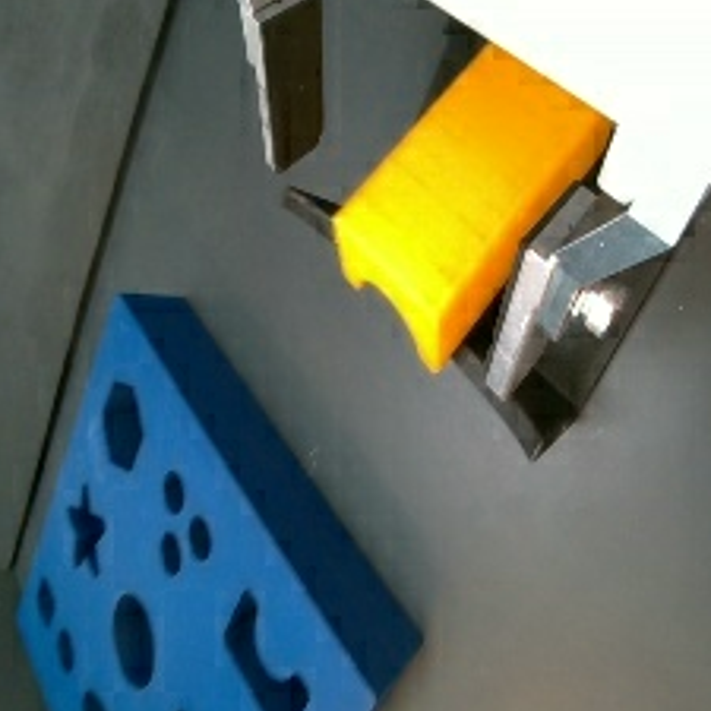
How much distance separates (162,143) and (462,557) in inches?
11.45

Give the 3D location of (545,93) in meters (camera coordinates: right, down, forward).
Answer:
(0.068, -0.070, 0.173)

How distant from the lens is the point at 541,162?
0.16 meters

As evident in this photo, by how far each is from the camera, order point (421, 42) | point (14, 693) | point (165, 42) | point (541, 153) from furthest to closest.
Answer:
point (14, 693)
point (165, 42)
point (421, 42)
point (541, 153)

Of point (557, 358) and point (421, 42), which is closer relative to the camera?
point (557, 358)

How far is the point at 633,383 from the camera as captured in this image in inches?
7.80

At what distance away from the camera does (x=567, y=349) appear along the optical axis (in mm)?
204

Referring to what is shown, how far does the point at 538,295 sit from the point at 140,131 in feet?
1.14

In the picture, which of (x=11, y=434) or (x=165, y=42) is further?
(x=11, y=434)

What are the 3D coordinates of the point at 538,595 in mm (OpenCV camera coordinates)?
(82, 80, 220)

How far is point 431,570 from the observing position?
0.814 feet

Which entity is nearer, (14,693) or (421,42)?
(421,42)

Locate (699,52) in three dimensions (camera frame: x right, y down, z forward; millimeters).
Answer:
(42, -28, 59)

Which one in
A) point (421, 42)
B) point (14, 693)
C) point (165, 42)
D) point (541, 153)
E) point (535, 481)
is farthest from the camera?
point (14, 693)

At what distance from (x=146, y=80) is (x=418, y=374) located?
0.27 metres

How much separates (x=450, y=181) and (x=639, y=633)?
6.16 inches

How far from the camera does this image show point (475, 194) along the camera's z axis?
16.2 cm

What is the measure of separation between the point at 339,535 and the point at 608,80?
0.23 m

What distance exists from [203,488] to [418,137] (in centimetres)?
17.5

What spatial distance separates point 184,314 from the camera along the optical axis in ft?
1.08

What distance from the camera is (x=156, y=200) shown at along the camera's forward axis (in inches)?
14.10

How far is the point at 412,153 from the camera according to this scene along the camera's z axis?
0.561 feet

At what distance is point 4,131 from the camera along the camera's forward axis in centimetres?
34.6
